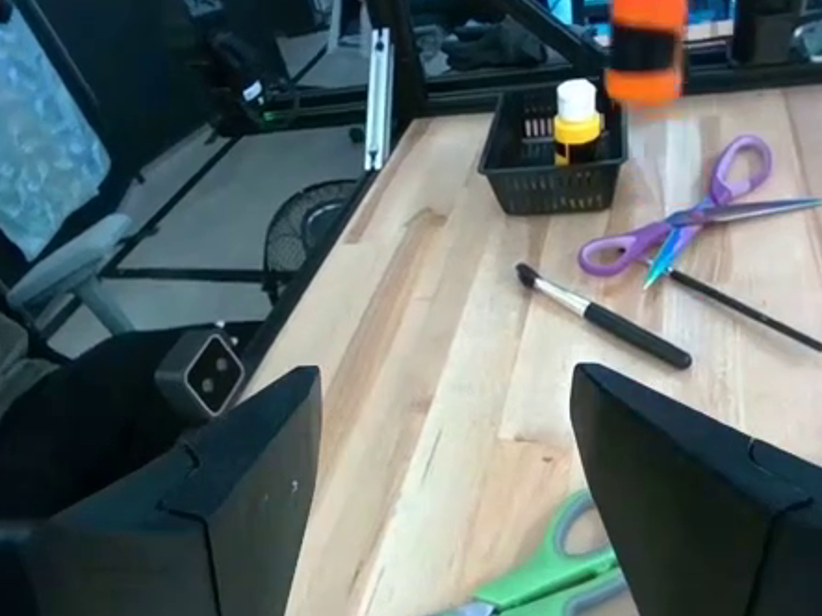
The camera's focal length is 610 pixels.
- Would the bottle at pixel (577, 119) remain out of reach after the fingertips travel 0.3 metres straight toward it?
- yes
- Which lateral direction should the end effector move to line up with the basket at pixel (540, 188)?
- right
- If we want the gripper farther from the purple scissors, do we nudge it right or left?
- left
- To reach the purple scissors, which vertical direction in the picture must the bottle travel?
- down
